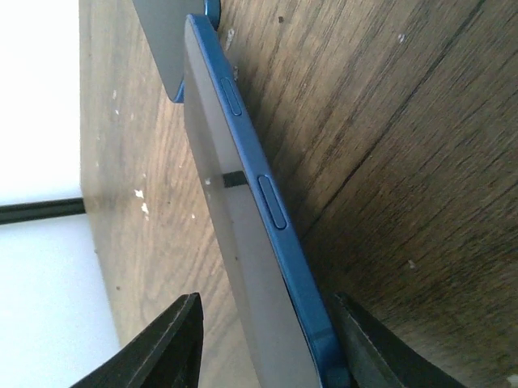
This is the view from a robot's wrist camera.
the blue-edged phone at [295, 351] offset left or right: 0.8 centimeters to the right
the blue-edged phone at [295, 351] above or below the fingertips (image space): below
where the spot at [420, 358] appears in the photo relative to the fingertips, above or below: below
